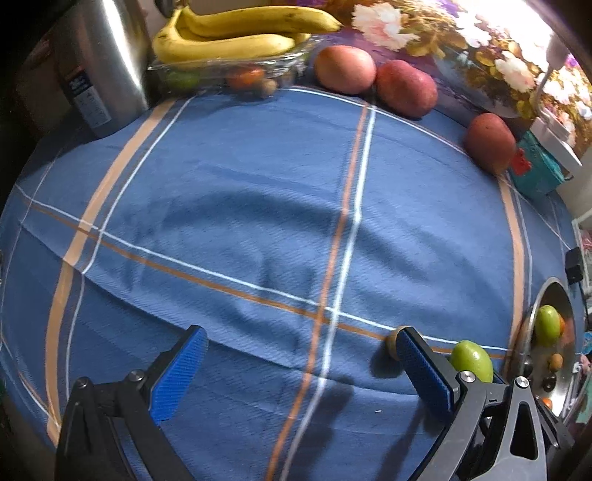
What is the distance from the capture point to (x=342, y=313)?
0.451ft

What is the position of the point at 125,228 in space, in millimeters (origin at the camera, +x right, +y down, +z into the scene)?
(-137, -25, 139)

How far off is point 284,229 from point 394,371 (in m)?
0.12

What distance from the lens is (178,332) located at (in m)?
0.12

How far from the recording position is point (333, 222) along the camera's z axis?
0.15 m

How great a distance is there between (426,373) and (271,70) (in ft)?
0.87

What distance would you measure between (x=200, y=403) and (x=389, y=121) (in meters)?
0.30

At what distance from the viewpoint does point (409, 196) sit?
0.553ft

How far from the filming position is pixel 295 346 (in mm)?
129

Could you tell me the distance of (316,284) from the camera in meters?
0.14

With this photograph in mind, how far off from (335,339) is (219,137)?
18.7 cm

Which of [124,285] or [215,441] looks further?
[124,285]

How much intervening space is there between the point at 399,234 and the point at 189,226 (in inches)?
5.96

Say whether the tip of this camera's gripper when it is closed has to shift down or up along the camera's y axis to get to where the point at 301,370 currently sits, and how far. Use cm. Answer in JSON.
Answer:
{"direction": "down", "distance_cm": 3.1}

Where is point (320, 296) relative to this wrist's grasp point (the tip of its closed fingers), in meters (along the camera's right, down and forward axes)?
(0.014, -0.012, 0.009)

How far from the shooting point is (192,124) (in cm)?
17.5

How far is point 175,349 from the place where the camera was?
8.2cm

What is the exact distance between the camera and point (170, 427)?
0.337 ft

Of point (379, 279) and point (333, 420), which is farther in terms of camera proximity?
point (379, 279)

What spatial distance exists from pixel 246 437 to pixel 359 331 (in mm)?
101

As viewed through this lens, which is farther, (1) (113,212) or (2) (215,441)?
(1) (113,212)

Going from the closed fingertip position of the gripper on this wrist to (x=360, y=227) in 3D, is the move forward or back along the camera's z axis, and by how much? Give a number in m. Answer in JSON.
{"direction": "forward", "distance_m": 0.021}

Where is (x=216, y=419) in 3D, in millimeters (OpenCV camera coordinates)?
(-52, 100, 110)

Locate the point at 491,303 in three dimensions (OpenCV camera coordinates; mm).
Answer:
(171, 38, 145)

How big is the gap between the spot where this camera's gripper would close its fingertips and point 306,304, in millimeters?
11
